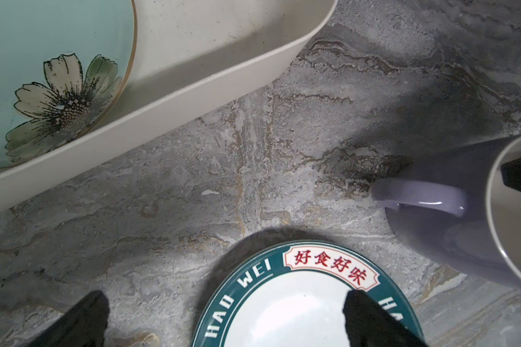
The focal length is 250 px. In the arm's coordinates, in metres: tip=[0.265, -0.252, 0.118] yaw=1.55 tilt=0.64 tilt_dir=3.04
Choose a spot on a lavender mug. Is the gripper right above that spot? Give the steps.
Lavender mug: pixel (498, 248)
Where the gripper would land: (217, 260)
Gap right in the image ≈ 0.146 m
Gap up in the image ≈ 0.017 m
Image right, in the arm's axes = (cos(yaw), sin(yaw)) = (cos(1.55), sin(1.55)) = (0.021, 1.000)
Image up, in the arm's axes = (-sin(yaw), cos(yaw)) = (-1.000, 0.021)
Move = gap right × image right + gap up × image up = 0.146 × (0.021, 1.000) + 0.017 × (-1.000, 0.021) = (-0.014, 0.146) m
Target = tip + move = (0.265, -0.252) + (-0.014, 0.146) = (0.251, -0.106) m
Length of the move = √((-0.014)² + 0.146²) = 0.147 m
Lined up (within 0.02 m)? 0.147 ≥ 0.02, so no
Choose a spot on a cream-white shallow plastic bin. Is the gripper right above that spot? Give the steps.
Cream-white shallow plastic bin: pixel (222, 35)
Where the gripper would land: (217, 260)
Gap right in the image ≈ 0.003 m
Gap up in the image ≈ 0.181 m
Image right, in the arm's axes = (cos(yaw), sin(yaw)) = (cos(1.55), sin(1.55)) = (0.021, 1.000)
Image up, in the arm's axes = (-sin(yaw), cos(yaw)) = (-1.000, 0.021)
Move = gap right × image right + gap up × image up = 0.003 × (0.021, 1.000) + 0.181 × (-1.000, 0.021) = (-0.181, 0.007) m
Target = tip + move = (0.265, -0.252) + (-0.181, 0.007) = (0.084, -0.245) m
Length of the move = √((-0.181)² + 0.007²) = 0.181 m
Lined up (within 0.02 m)? 0.181 ≥ 0.02, so no
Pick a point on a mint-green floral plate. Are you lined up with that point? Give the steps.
Mint-green floral plate: pixel (7, 38)
Where the gripper would land: (217, 260)
Gap right in the image ≈ -0.173 m
Gap up in the image ≈ 0.166 m
Image right, in the arm's axes = (cos(yaw), sin(yaw)) = (cos(1.55), sin(1.55)) = (0.021, 1.000)
Image up, in the arm's axes = (-sin(yaw), cos(yaw)) = (-1.000, 0.021)
Move = gap right × image right + gap up × image up = -0.173 × (0.021, 1.000) + 0.166 × (-1.000, 0.021) = (-0.170, -0.170) m
Target = tip + move = (0.265, -0.252) + (-0.170, -0.170) = (0.095, -0.422) m
Length of the move = √((-0.170)² + (-0.170)²) = 0.240 m
Lined up (within 0.02 m)? 0.240 ≥ 0.02, so no
